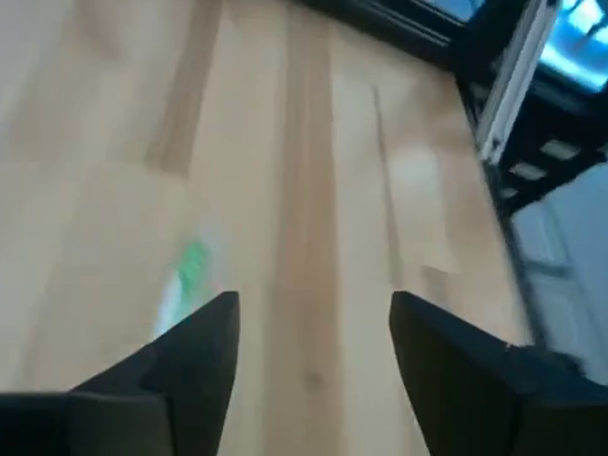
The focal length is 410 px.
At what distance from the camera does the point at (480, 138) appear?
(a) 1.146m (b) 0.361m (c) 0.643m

b

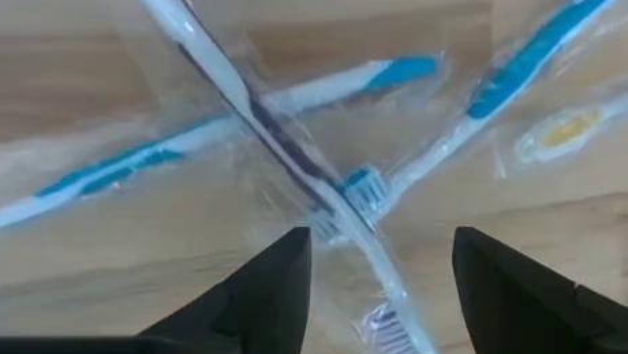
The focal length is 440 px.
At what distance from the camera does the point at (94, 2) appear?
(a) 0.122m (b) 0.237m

a

